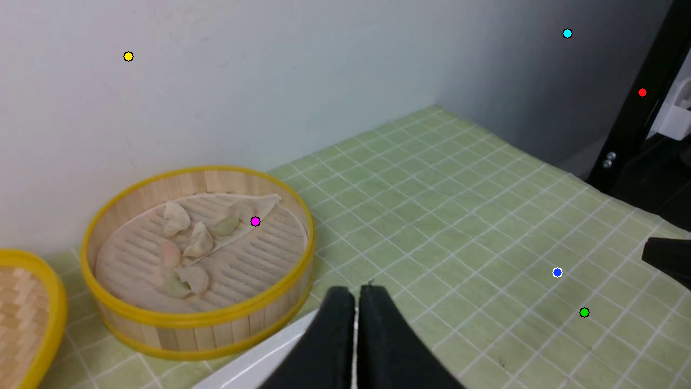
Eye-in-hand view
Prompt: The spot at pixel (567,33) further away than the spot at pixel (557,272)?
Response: yep

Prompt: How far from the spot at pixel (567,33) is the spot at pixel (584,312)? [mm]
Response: 894

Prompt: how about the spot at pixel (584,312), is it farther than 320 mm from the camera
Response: yep

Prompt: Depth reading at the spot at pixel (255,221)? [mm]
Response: 631

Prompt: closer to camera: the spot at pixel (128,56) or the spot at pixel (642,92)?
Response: spot at pixel (128,56)

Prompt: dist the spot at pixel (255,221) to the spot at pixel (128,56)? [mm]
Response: 239

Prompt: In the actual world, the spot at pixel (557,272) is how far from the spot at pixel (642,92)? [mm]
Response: 386

